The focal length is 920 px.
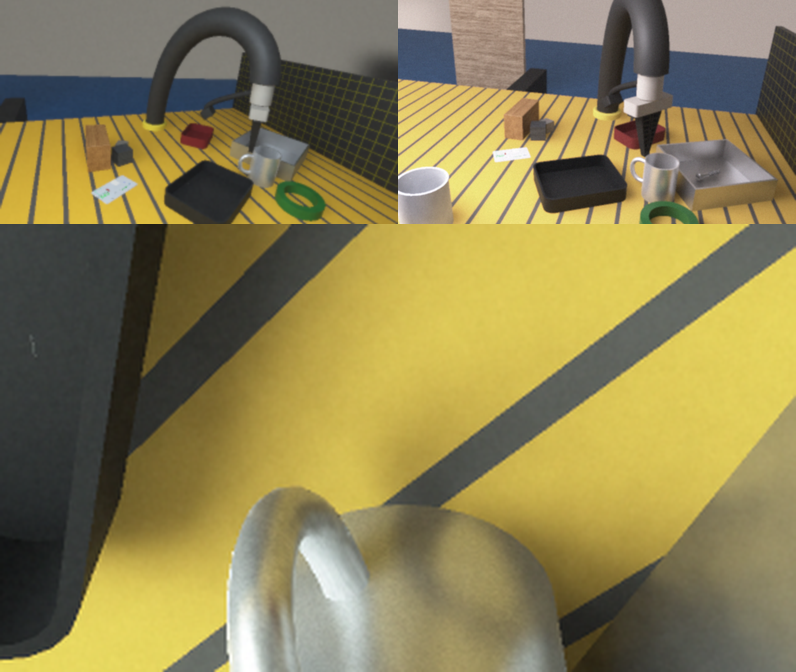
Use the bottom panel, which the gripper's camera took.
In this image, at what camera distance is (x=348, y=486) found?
0.636 ft

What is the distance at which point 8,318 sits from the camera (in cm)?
16.7

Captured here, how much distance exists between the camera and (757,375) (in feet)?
0.58

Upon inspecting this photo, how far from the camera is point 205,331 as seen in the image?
0.563 feet

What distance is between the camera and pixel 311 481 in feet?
0.63

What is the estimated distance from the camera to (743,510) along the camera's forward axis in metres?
0.18

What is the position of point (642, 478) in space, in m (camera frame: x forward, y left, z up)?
(0.192, -0.051, -0.007)

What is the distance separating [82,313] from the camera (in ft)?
0.55

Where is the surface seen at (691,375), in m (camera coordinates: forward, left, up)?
(0.177, -0.056, 0.014)

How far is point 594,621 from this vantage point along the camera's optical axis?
21.9 cm

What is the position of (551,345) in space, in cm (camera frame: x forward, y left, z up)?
(17.3, -2.8, 1.9)

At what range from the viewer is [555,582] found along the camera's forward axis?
0.21 m
